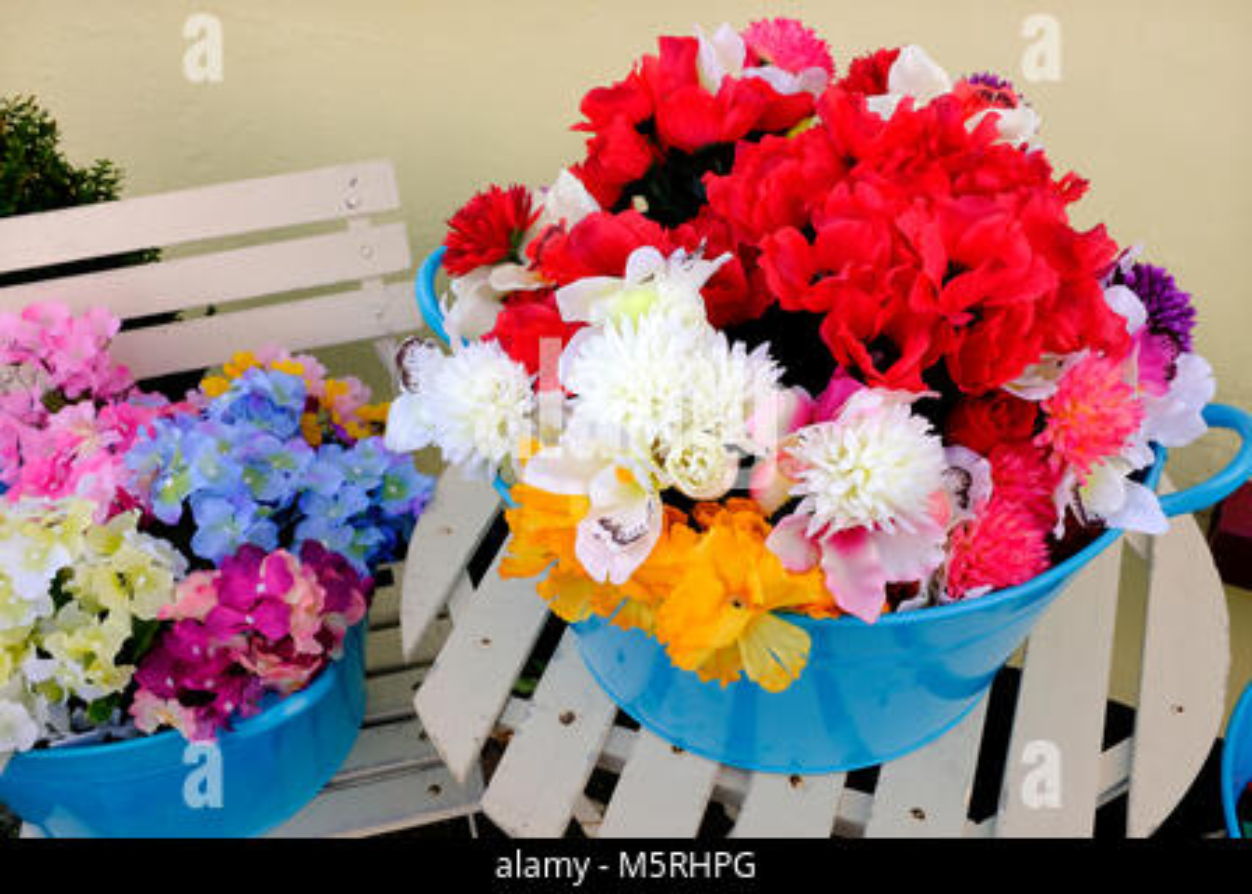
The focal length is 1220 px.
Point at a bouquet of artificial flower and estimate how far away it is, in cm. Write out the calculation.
Position in the image: (797, 350)
Opposite edges: (401, 367), (1189, 339)
Size in pixels = √((1189 - 401)² + (367 - 339)²) = 788 px
Physical size ≈ 43.0 cm
Depth = focal length × physical size / size in pixels = 1220 × 43.0 / 788 = 66.6 cm
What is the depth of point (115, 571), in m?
0.869
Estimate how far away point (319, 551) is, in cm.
94.1
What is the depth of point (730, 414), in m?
0.627
